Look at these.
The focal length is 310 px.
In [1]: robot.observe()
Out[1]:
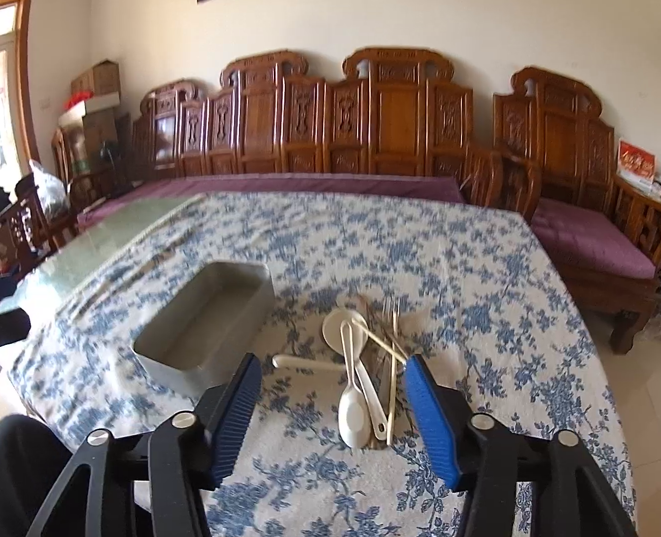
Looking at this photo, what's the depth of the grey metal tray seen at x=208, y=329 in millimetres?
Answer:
It's 412 mm away.
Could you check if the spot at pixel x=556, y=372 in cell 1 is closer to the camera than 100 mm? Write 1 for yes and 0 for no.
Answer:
0
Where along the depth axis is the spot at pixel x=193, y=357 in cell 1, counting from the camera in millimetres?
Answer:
It's roughly 367 mm from the lens.
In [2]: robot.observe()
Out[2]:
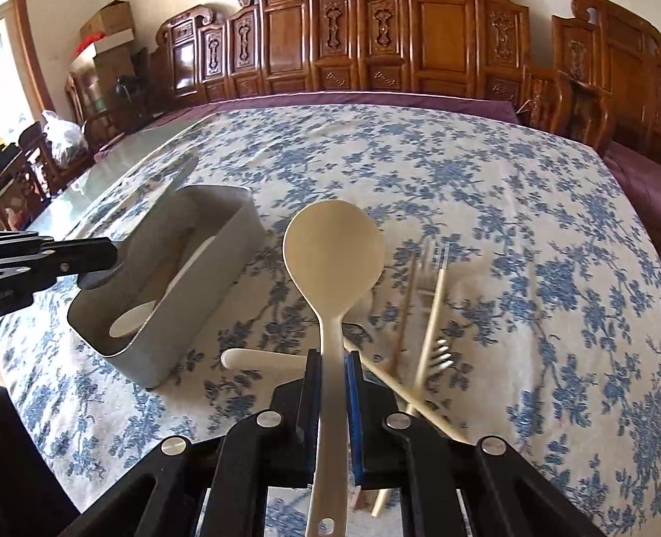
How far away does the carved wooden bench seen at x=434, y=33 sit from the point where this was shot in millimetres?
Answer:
Looks like 907 mm.
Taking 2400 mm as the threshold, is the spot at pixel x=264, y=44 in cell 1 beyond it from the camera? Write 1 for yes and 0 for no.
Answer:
0
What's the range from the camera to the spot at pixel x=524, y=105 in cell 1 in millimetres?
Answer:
Looks like 1083 mm.
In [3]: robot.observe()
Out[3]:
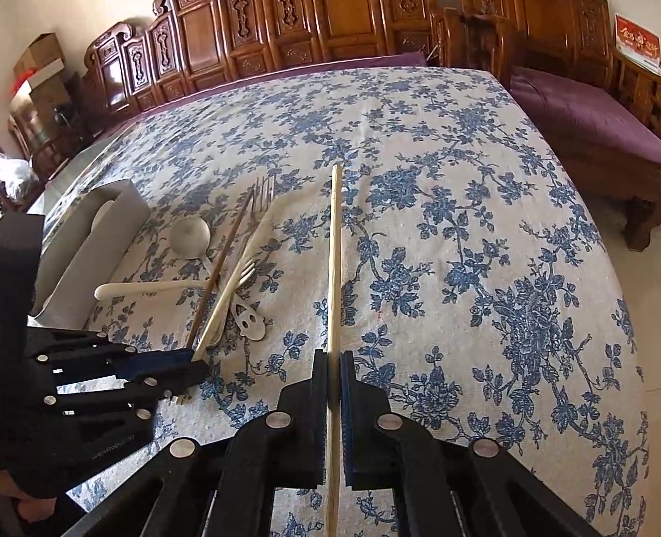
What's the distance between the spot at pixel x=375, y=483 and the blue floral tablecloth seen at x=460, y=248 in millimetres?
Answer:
Somewhere around 194 mm.
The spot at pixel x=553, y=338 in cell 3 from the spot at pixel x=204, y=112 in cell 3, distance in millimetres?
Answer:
Roughly 715 mm.
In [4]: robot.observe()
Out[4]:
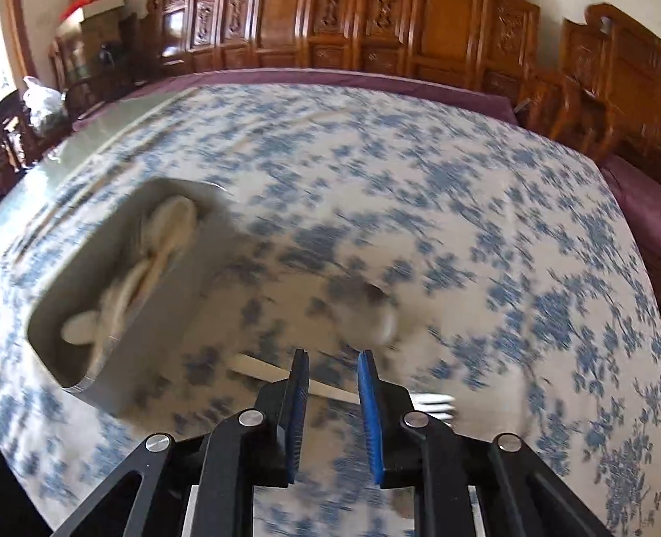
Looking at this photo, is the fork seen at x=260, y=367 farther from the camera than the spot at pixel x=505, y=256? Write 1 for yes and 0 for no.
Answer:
0
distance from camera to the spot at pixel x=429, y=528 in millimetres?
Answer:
42 mm or so.
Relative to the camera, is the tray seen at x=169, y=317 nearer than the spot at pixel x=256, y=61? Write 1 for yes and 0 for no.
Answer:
1
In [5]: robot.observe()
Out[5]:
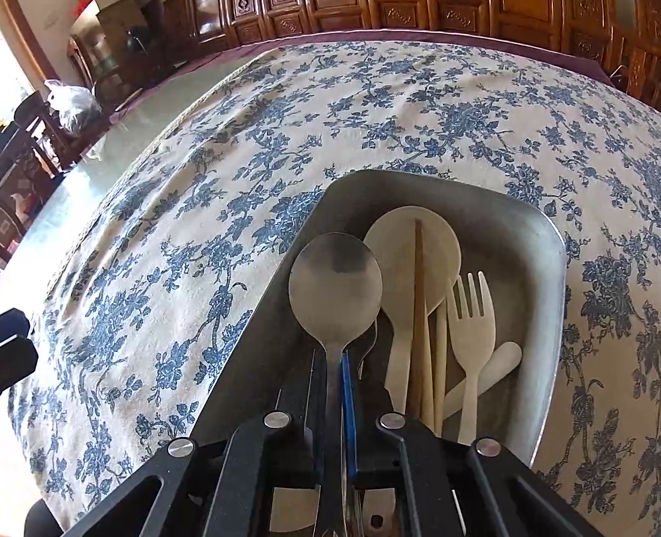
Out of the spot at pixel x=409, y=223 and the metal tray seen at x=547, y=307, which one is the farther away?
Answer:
The farther one is the spot at pixel x=409, y=223.
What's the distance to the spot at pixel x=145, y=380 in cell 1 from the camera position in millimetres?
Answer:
It's 331 mm away.
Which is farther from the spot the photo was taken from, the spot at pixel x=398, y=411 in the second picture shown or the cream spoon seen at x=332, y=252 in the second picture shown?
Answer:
The cream spoon seen at x=332, y=252 in the second picture shown.
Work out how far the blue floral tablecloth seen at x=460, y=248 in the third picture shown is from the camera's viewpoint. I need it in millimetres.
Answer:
The depth is 222 mm.
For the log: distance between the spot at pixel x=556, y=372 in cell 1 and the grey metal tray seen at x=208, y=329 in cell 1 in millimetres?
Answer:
About 487 mm, straight-line.
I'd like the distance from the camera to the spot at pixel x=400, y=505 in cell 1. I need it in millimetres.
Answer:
The spot at pixel x=400, y=505 in cell 1 sits about 206 mm away.
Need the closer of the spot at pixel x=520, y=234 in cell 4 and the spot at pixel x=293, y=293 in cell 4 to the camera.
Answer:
The spot at pixel x=293, y=293 in cell 4 is the nearer one.
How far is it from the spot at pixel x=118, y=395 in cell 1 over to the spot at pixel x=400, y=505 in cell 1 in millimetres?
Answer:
Just about 357 mm.
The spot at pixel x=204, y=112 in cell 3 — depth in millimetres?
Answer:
The spot at pixel x=204, y=112 in cell 3 sits about 578 mm away.
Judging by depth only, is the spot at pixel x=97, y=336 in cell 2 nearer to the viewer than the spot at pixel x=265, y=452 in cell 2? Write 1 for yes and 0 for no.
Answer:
0
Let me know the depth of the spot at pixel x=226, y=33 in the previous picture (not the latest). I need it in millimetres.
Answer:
Its depth is about 1128 mm.
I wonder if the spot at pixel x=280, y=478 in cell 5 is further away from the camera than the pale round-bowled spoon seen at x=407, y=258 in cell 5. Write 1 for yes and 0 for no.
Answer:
0
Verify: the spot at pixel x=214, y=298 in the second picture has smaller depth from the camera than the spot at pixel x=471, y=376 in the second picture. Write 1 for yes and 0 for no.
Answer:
0
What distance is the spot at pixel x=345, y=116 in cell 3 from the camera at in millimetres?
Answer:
Depth: 405 mm.
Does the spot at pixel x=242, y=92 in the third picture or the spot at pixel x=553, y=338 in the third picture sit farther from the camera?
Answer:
The farther one is the spot at pixel x=242, y=92 in the third picture.
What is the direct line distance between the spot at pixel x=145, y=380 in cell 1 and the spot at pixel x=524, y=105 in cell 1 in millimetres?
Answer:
Somewhere around 1654 mm.
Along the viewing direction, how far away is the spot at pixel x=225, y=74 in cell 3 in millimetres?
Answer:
1192 mm.
